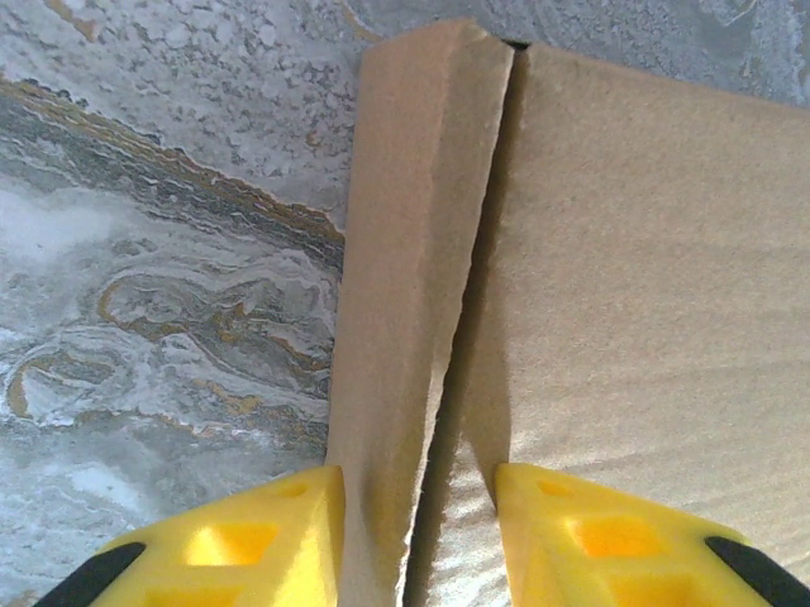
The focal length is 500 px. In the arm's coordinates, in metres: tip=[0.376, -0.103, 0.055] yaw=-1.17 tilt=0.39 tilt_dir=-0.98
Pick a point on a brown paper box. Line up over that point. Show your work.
Brown paper box: at (623, 348)
Where the gripper would land: (418, 490)
Error right in the image ≈ 0.044 m
Error up in the image ≈ 0.020 m
Image right, in the arm's axes = (cos(yaw), sin(yaw)) = (cos(-1.17), sin(-1.17)) = (0.390, -0.921)
Image up, in the arm's axes = (-sin(yaw), cos(yaw)) = (0.921, 0.390)
Move = error right × image right + error up × image up = 0.044 × (0.390, -0.921) + 0.020 × (0.921, 0.390) = (0.036, -0.033) m
New position = tip + move = (0.376, -0.103) + (0.036, -0.033) = (0.412, -0.136) m
Length of the move = √(0.036² + (-0.033)²) = 0.049 m
Already lined up (within 0.02 m)? 0.049 ≥ 0.02, so no
